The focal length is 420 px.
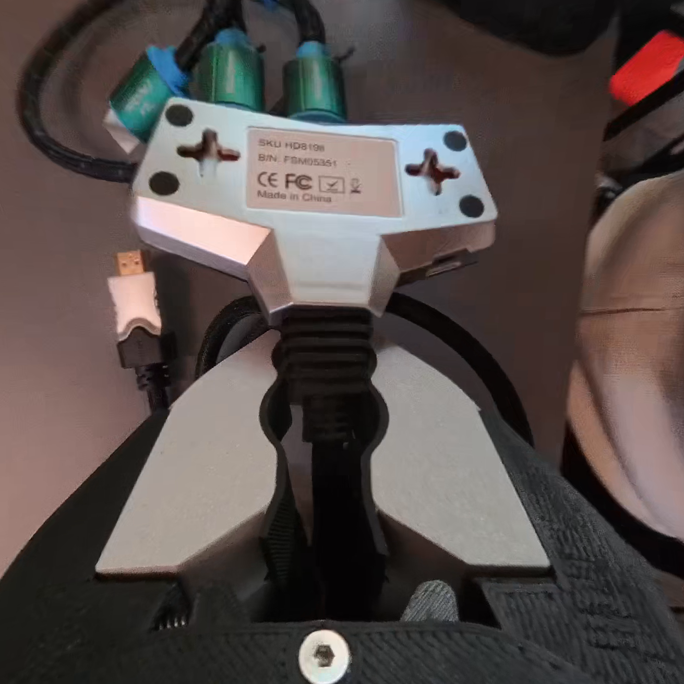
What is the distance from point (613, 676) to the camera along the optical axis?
49mm

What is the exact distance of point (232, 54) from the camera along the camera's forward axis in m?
0.134

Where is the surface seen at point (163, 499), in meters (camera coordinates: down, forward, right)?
(0.028, 0.071, -0.031)

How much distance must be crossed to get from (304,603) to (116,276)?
0.152 m

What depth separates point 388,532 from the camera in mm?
68

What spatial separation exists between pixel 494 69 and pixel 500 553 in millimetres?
273

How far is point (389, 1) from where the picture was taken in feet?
0.784

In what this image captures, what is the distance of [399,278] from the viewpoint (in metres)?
0.115

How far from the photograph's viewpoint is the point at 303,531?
0.181m

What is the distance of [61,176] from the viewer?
179 millimetres

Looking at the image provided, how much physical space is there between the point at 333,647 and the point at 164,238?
9.6 centimetres

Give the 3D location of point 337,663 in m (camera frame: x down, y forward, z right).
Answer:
(0.039, 0.048, -0.001)

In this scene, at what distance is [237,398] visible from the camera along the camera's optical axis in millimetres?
96

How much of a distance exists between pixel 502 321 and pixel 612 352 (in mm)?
89

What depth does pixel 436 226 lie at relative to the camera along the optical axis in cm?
11.3

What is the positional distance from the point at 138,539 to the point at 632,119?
0.977 metres

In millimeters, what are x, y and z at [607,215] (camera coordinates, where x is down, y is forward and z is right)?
(-94, 336, 201)
